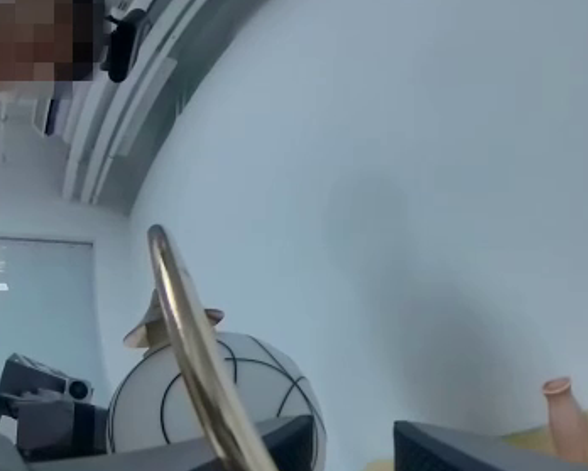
Query: delta depth the point at (259, 292) vs the point at (386, 378)? In inches, please. Number only.
Result: 12.6
Query: closer to camera: the point at (359, 382) or the point at (223, 162)?
Result: point at (359, 382)
Query: Which is at less depth: the small vase at (563, 416) or the point at (357, 157)?
Result: small vase at (563, 416)
Query: Which is further off, the point at (168, 159) or the point at (578, 255)?
Result: point at (168, 159)
Query: Please give distance of the small vase at (563, 416) from the point at (357, 157). In inches, please. Number only.
Result: 25.9
